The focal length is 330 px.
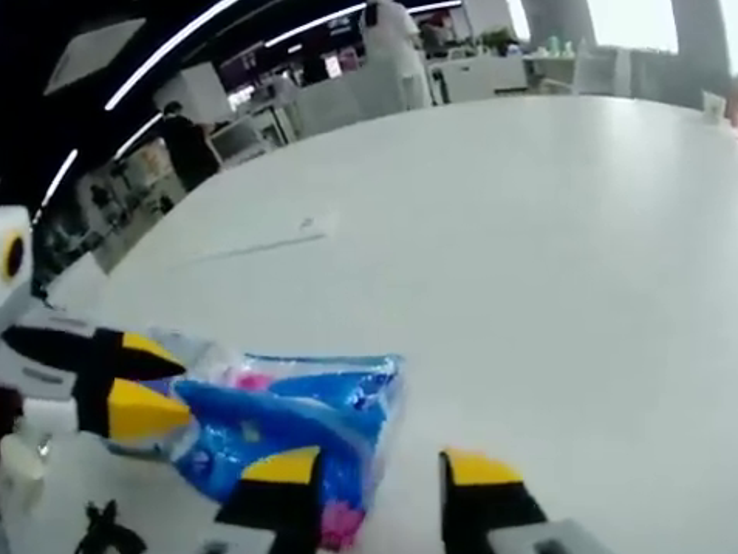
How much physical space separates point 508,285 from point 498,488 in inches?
6.25

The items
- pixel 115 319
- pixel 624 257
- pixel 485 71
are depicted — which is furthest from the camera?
pixel 485 71

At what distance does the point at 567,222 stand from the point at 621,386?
0.161 metres

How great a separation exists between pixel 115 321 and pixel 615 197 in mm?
692

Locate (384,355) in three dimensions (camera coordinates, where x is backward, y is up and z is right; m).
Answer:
(-0.196, -0.048, 0.010)

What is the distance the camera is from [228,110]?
4.691 m

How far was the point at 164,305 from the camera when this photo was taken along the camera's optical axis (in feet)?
1.200

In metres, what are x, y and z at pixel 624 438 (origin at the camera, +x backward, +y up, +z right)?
(-0.104, -0.073, 0.123)

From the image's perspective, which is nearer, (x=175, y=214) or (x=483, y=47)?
(x=175, y=214)

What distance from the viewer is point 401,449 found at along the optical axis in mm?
145

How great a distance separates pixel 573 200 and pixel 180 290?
1.549ft

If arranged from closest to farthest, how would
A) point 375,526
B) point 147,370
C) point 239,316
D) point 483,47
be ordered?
1. point 375,526
2. point 147,370
3. point 239,316
4. point 483,47

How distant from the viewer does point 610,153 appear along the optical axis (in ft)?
1.056

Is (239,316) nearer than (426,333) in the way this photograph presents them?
No

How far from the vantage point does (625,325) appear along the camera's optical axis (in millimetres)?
150

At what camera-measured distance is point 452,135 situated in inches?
19.89

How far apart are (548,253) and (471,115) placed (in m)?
0.499

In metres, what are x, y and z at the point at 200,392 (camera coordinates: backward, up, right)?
(-0.158, -0.063, -0.097)

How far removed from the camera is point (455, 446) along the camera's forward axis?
0.451 ft

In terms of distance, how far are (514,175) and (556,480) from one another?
31.5cm

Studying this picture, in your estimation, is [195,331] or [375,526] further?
[195,331]

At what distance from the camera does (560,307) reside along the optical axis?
0.179 meters

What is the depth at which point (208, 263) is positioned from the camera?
0.411 meters
